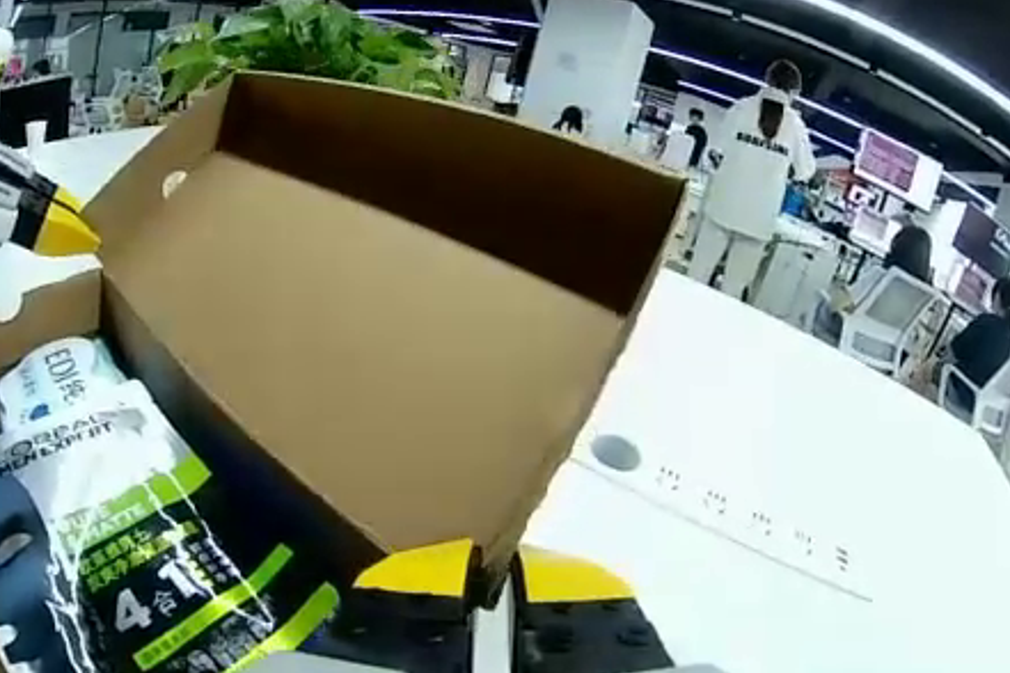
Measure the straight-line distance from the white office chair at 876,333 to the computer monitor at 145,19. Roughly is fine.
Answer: 831 cm
